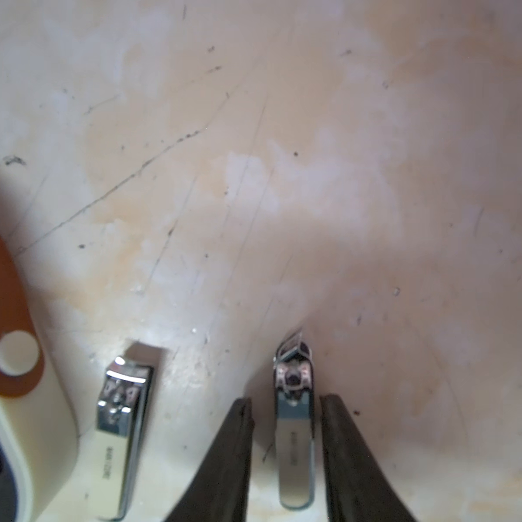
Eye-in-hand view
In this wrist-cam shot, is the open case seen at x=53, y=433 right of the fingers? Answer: No.
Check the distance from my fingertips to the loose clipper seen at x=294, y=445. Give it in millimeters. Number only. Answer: 7
